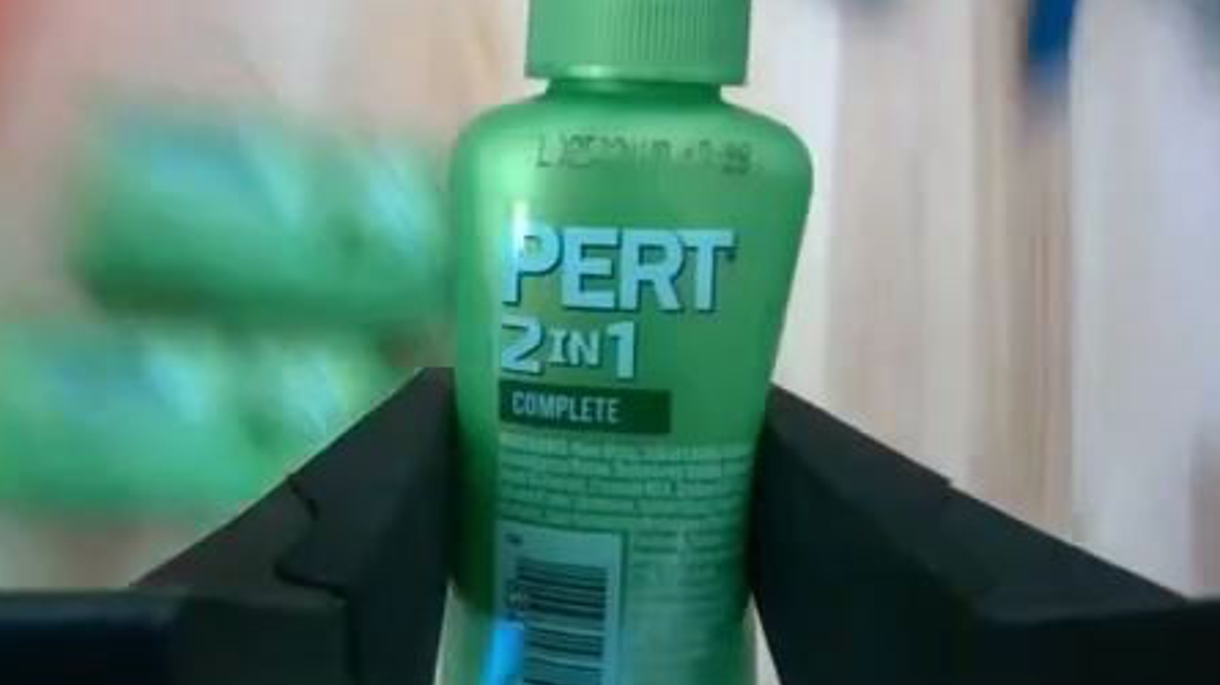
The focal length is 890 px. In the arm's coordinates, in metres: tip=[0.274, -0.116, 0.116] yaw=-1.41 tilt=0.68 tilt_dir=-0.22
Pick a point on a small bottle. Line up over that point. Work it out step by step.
Small bottle: pixel (626, 327)
Going straight down, the gripper lands at: (591, 410)
Offset right in the image: about -0.008 m (measured parallel to the ground, though from here the point appears right of the landing spot)
Offset up in the image: about 0.004 m
Image right, in the arm's axes = (cos(yaw), sin(yaw)) = (cos(-1.41), sin(-1.41)) = (0.160, -0.987)
Image up, in the arm's axes = (-sin(yaw), cos(yaw)) = (0.987, 0.160)
Move = offset right * image right + offset up * image up = -0.008 * (0.160, -0.987) + 0.004 * (0.987, 0.160) = (0.003, 0.009) m
New position = tip + move = (0.274, -0.116) + (0.003, 0.009) = (0.277, -0.107) m
Distance to move = sqrt(0.003^2 + 0.009^2) = 0.009 m
Already lined up (within 0.02 m)? 0.009 < 0.02, so yes
